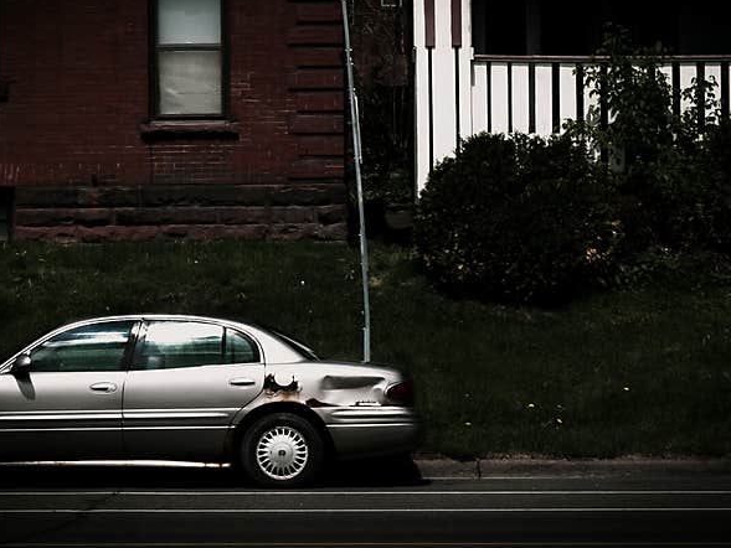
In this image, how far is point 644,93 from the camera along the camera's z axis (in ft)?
66.8

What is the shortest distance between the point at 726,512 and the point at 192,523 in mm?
3778

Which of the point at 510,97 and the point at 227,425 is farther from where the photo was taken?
the point at 510,97

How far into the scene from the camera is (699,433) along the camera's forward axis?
1425cm

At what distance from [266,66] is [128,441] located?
9.32m

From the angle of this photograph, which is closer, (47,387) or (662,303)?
(47,387)

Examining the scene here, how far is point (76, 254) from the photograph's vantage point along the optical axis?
19702 mm

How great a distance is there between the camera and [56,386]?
501 inches

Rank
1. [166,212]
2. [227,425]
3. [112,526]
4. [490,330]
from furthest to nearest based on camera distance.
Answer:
[166,212]
[490,330]
[227,425]
[112,526]

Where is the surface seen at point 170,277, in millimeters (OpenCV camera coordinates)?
(-2399, 38, 18874)

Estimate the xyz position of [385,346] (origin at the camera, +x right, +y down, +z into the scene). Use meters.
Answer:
(0.22, 0.79, 16.64)

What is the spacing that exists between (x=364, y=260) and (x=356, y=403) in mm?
3586

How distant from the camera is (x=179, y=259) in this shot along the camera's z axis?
19.4m

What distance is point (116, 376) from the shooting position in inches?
502

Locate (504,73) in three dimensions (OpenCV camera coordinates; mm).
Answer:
(1882, -2714, 20847)

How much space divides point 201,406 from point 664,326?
6.62m

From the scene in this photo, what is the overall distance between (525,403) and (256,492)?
370 centimetres

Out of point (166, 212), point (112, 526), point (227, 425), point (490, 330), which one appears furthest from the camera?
point (166, 212)

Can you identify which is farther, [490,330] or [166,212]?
[166,212]

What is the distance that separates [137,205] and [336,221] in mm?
2725

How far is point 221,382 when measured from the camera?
12.7 meters

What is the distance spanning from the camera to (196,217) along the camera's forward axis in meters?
20.9

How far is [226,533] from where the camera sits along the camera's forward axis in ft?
32.2
